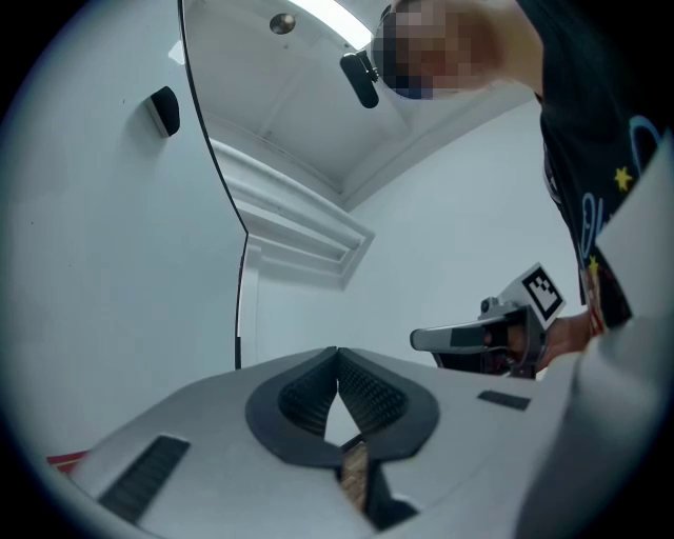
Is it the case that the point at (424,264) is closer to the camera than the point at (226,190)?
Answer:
no
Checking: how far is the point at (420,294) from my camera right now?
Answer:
109.2 cm
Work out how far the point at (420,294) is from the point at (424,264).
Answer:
22.8 cm
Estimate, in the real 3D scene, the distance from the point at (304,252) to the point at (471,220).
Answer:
145.7 cm
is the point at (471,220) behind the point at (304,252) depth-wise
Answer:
no
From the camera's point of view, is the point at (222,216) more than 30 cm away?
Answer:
yes
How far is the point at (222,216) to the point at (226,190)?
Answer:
12.5 cm
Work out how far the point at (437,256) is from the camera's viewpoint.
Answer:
105.7 cm
